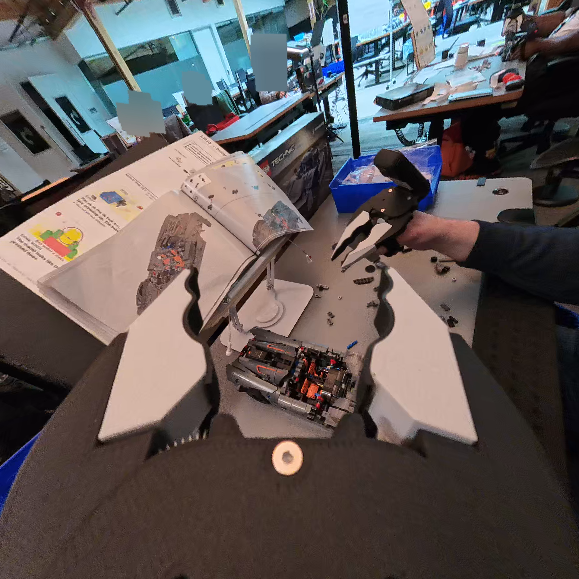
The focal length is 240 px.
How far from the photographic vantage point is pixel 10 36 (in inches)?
177.28

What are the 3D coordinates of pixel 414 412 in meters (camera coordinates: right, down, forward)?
(0.031, 0.031, 0.061)

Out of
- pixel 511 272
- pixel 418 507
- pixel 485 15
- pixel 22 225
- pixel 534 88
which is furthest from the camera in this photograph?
pixel 485 15

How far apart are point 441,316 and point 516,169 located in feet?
7.171

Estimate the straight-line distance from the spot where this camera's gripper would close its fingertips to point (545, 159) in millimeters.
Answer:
770

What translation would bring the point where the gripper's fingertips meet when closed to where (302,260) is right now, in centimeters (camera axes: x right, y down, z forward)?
(3.6, -6.9, 55.9)

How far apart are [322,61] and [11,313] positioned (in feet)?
13.593

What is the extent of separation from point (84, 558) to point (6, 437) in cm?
209.6

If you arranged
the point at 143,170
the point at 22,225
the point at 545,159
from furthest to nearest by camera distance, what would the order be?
the point at 545,159, the point at 143,170, the point at 22,225

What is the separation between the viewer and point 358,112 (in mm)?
4070

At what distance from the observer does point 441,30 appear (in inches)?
175.11

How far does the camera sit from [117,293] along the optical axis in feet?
1.170

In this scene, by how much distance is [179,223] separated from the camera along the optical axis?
40.8 centimetres

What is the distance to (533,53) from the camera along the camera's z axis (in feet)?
4.704

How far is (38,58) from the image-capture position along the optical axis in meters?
4.838

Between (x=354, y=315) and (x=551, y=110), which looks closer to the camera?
(x=354, y=315)

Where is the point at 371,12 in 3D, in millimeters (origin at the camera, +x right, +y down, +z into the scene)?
(1374, -4637, 4062)

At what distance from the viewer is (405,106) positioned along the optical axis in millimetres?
1577

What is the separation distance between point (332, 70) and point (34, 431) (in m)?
4.746

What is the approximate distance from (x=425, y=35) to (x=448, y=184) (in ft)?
5.867

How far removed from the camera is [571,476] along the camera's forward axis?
12.08 inches

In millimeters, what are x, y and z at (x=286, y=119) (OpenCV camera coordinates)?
(-27, -1802, 2577)

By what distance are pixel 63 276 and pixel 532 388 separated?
0.654 metres

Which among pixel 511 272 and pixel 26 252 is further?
pixel 511 272

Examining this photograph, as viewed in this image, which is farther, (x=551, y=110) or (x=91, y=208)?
(x=551, y=110)

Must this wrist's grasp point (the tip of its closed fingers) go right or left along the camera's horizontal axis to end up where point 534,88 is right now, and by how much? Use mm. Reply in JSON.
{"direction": "right", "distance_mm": 1441}

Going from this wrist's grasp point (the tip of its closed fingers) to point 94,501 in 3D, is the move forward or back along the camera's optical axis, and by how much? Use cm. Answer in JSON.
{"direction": "back", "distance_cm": 10.5}
